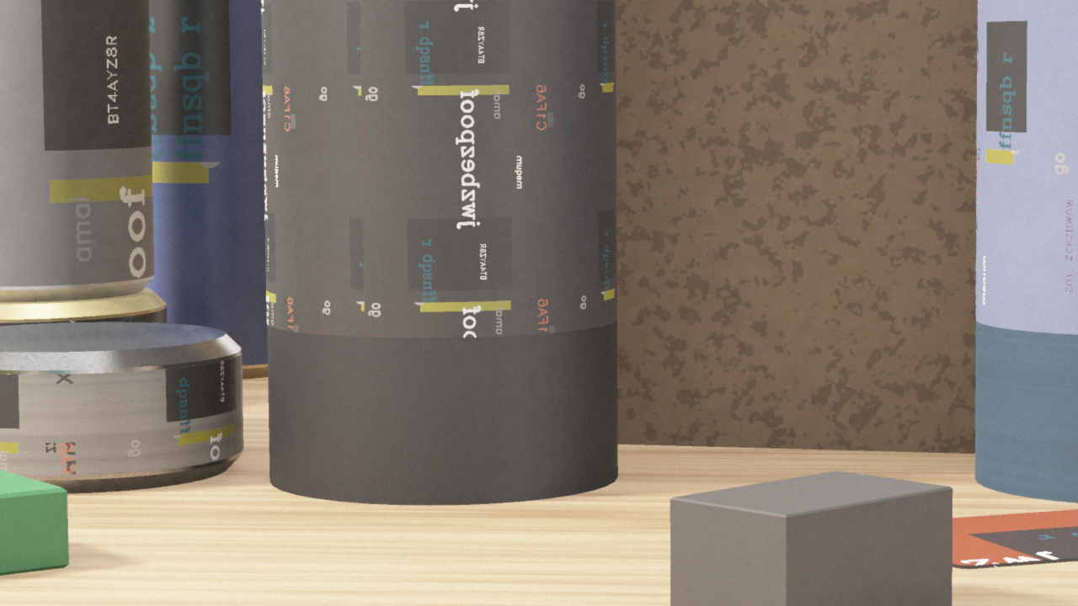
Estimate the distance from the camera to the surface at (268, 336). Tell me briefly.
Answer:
Roughly 691 millimetres.
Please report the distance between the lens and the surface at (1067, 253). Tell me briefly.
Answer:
Roughly 650 millimetres from the viewpoint.
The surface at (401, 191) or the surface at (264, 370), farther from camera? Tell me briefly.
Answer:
The surface at (264, 370), by depth.
